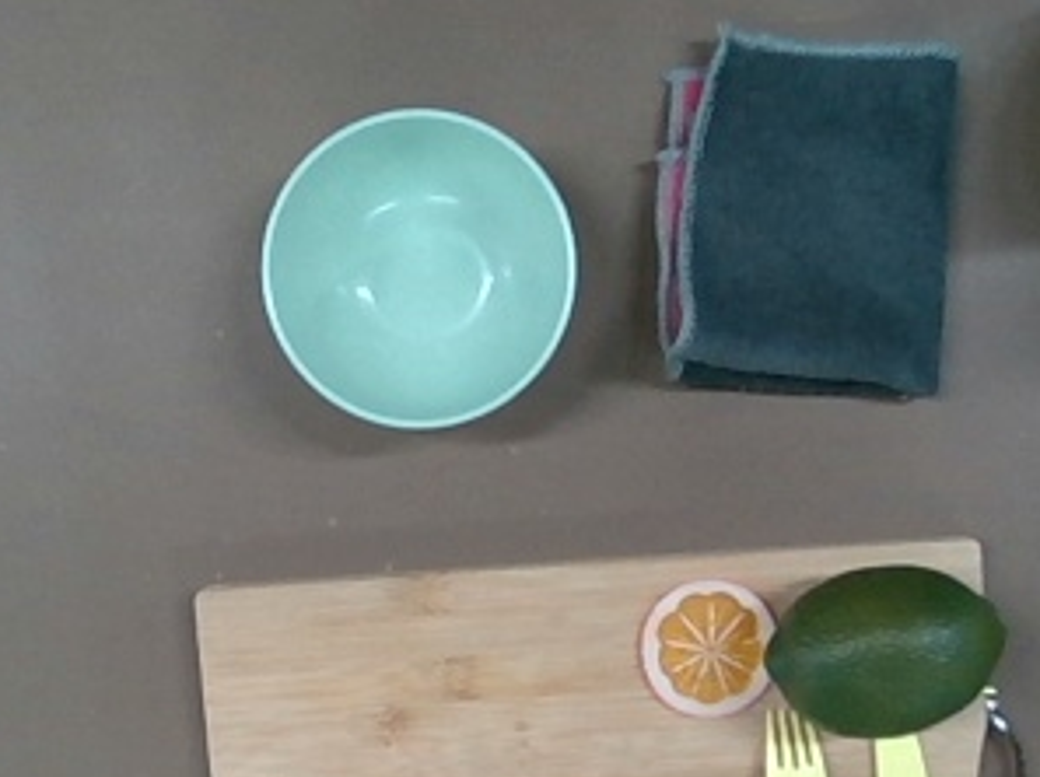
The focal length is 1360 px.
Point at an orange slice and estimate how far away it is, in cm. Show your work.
Location: (705, 645)
Edge pixels: (705, 579), (705, 715)
Apparent size = 715 − 579 = 136 px
Actual size ≈ 5.7 cm
Depth = focal length × actual size ÷ apparent size = 1360 × 5.7 ÷ 136 = 57.0 cm
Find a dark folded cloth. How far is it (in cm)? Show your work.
Location: (810, 215)
Edge pixels: (790, 389), (815, 44)
Apparent size = √((815 − 790)² + (389 − 44)²) = 346 px
Actual size ≈ 14.1 cm
Depth = focal length × actual size ÷ apparent size = 1360 × 14.1 ÷ 346 = 55.4 cm
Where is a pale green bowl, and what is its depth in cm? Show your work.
Location: (418, 267)
Edge pixels: (260, 269), (579, 269)
Apparent size = 579 − 260 = 319 px
Actual size ≈ 12.3 cm
Depth = focal length × actual size ÷ apparent size = 1360 × 12.3 ÷ 319 = 52.4 cm
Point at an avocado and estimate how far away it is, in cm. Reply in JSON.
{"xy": [884, 649], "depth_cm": 50.6}
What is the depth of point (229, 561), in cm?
58.6
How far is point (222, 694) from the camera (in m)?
0.579
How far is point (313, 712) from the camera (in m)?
0.578
